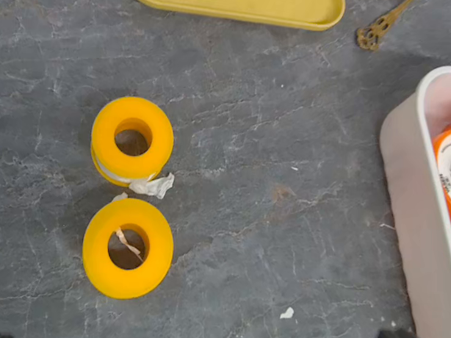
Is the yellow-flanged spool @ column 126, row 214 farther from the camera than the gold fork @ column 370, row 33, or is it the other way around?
When the yellow-flanged spool @ column 126, row 214 and the gold fork @ column 370, row 33 are compared by camera distance, the farther is the gold fork.
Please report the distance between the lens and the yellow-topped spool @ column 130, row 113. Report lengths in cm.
The yellow-topped spool @ column 130, row 113 has a depth from the camera of 29.7 cm.
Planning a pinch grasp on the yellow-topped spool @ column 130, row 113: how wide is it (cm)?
For the yellow-topped spool @ column 130, row 113, the width is 5.8 cm.
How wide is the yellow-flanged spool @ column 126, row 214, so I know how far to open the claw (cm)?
The physical width of the yellow-flanged spool @ column 126, row 214 comes out to 5.7 cm.
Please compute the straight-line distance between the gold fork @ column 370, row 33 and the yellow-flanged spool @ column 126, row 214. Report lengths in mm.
The Euclidean distance from the gold fork @ column 370, row 33 to the yellow-flanged spool @ column 126, row 214 measures 303 mm.
